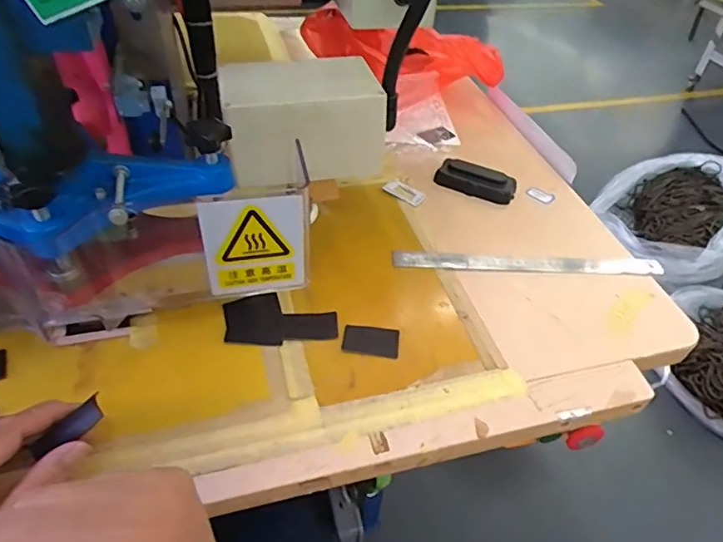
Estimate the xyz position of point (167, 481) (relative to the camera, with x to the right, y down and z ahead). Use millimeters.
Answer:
(-84, 92, 237)

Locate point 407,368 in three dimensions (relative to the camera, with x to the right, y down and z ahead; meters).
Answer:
(0.044, 0.092, 0.503)

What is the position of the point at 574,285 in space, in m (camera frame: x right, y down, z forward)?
(0.244, 0.017, 0.601)

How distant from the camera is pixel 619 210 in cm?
206.3

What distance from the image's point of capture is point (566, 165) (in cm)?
77.2

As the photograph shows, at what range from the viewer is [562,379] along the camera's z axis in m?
0.507

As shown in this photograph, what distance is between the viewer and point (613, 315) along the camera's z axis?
0.575 m

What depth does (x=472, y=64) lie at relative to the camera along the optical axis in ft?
2.806

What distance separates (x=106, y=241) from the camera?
0.441 meters

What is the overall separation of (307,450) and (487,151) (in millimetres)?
580

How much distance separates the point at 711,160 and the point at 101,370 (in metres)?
2.206

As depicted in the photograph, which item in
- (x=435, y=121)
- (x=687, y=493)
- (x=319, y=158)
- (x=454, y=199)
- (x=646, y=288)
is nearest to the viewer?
(x=319, y=158)

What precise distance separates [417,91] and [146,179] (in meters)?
0.522

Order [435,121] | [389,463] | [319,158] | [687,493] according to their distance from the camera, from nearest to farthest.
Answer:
[389,463] < [319,158] < [435,121] < [687,493]

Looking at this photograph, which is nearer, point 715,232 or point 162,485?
point 162,485

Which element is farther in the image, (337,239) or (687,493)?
(687,493)

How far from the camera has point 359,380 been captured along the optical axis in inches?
19.33

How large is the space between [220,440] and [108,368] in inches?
5.06

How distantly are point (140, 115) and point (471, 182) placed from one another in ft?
1.339

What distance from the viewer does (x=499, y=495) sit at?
1.364 meters

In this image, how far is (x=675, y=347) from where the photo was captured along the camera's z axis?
1.795 feet

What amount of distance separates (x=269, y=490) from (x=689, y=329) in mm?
463

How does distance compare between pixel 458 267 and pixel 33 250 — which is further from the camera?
pixel 458 267
